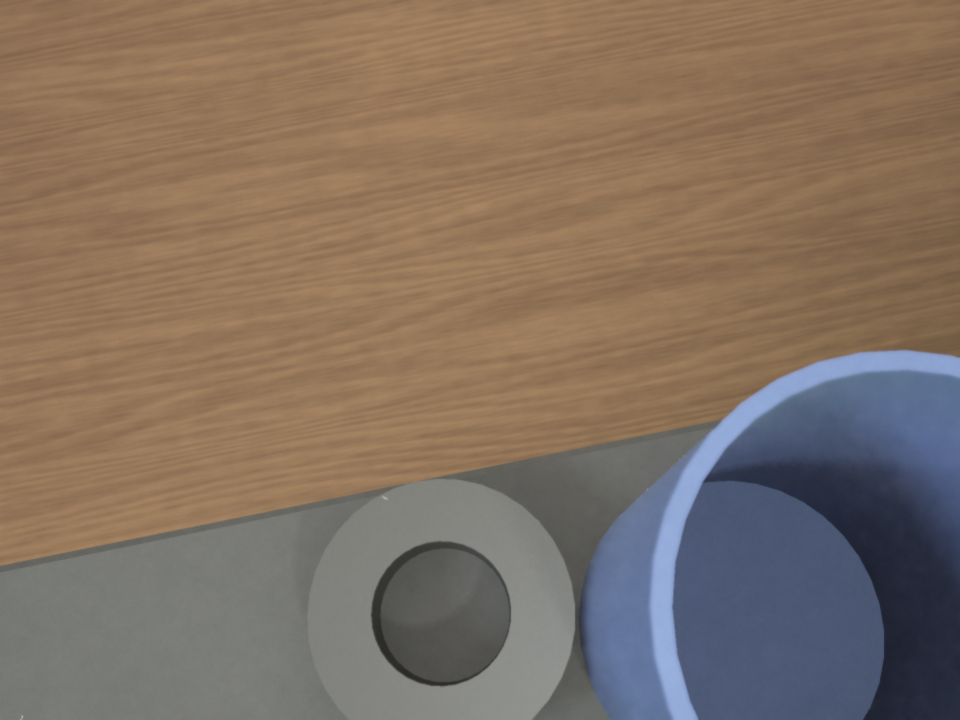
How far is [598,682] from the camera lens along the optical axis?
0.206 m

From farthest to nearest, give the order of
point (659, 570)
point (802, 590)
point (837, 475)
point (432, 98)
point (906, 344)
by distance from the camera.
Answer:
point (432, 98) > point (906, 344) > point (802, 590) > point (837, 475) > point (659, 570)

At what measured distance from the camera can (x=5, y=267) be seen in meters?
1.101

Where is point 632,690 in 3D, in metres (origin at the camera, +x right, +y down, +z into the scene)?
(0.025, 0.055, 0.154)

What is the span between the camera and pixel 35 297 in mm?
1090

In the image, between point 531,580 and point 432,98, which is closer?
point 531,580

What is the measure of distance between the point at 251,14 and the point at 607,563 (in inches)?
45.83

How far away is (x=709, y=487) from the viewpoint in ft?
0.770

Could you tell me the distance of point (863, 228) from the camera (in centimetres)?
110.4

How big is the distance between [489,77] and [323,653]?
1.047 m

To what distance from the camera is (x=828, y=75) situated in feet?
3.816

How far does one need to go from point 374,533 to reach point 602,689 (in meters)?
0.062

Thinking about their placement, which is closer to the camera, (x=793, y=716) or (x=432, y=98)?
(x=793, y=716)

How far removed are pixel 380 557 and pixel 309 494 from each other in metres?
0.828

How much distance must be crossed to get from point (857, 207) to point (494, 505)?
1022mm

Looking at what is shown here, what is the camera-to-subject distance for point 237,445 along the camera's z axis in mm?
1037

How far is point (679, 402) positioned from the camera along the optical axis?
1046 millimetres

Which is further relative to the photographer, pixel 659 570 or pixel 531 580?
pixel 531 580

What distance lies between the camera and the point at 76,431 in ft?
3.424

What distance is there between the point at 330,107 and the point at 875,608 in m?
1.043

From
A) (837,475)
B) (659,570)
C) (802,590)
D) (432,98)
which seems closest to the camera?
(659,570)

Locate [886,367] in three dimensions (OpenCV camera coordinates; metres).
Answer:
(0.060, 0.001, 0.137)

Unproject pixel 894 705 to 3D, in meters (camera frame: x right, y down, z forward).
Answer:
(0.093, 0.077, 0.208)
